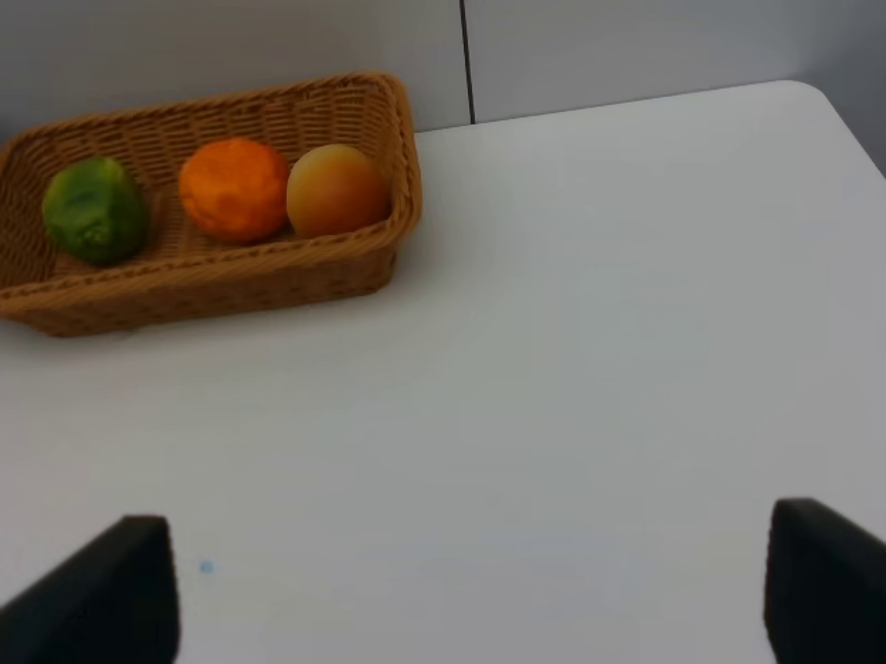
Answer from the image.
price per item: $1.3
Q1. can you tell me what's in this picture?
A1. a brown basket holding a green, an orange and a yellowish-orange round item sits on a white table, with two dark blurry gripper fingers at the bottom edge.

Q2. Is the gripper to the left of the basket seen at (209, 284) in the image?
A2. no

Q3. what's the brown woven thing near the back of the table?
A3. it's a wicker basket.

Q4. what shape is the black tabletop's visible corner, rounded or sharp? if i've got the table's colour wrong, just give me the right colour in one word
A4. white

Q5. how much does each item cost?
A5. each item costs $1.3.

